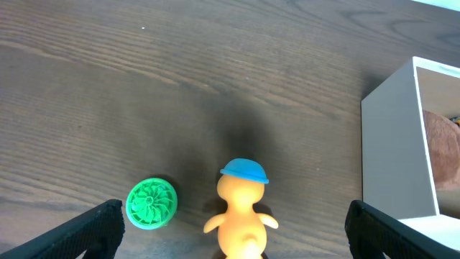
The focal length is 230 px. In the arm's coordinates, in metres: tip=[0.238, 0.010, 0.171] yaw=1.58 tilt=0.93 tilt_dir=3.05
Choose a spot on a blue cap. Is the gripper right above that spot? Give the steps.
Blue cap: at (243, 168)
Spot straight below the gripper: (209, 233)
Gap right in the picture ≈ 0.032 m
Gap up in the picture ≈ 0.063 m
Picture right, in the arm's axes = (cos(yaw), sin(yaw)) = (cos(1.58), sin(1.58)) = (-0.009, 1.000)
Picture up, in the arm's axes = (-sin(yaw), cos(yaw)) = (-1.000, -0.009)
Move = gap right · picture right + gap up · picture up = 0.032 · (-0.009, 1.000) + 0.063 · (-1.000, -0.009) = (-0.063, 0.031) m
Goal = tip + move = (0.238, 0.010) + (-0.063, 0.031) = (0.175, 0.041) m
Length of the move = √((-0.063)² + 0.031²) = 0.070 m
Lined up (within 0.02 m)? 0.070 ≥ 0.02, so no
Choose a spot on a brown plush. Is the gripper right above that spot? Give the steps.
Brown plush: at (443, 130)
Spot straight below the gripper: (209, 233)
Gap right in the picture ≈ 0.244 m
Gap up in the picture ≈ 0.101 m
Picture right, in the arm's axes = (cos(yaw), sin(yaw)) = (cos(1.58), sin(1.58)) = (-0.009, 1.000)
Picture up, in the arm's axes = (-sin(yaw), cos(yaw)) = (-1.000, -0.009)
Move = gap right · picture right + gap up · picture up = 0.244 · (-0.009, 1.000) + 0.101 · (-1.000, -0.009) = (-0.103, 0.243) m
Goal = tip + move = (0.238, 0.010) + (-0.103, 0.243) = (0.135, 0.253) m
Length of the move = √((-0.103)² + 0.243²) = 0.264 m
Lined up (within 0.02 m)? 0.264 ≥ 0.02, so no
